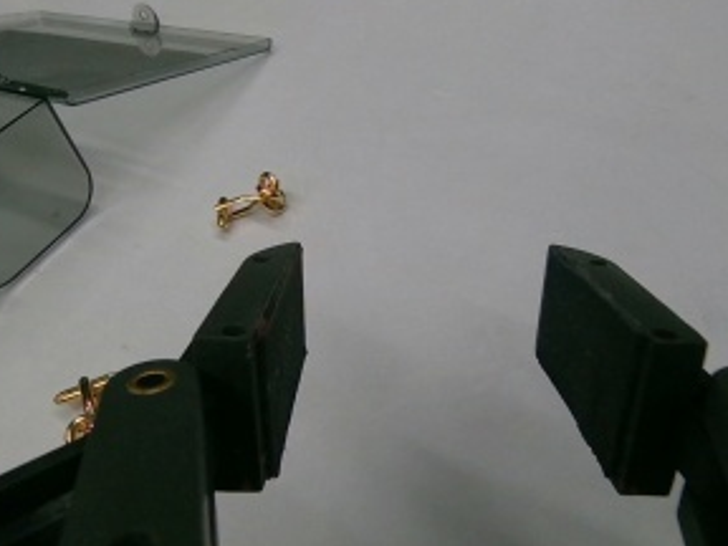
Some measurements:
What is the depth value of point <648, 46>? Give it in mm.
Estimated at 241 mm.
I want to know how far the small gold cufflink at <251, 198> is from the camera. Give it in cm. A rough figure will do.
20 cm, roughly.
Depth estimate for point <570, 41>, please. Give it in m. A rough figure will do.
It's 0.25 m away.
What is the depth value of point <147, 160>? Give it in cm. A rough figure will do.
It's 23 cm away.
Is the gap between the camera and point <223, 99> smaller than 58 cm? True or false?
True.
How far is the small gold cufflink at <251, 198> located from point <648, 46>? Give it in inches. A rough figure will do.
About 7 in.
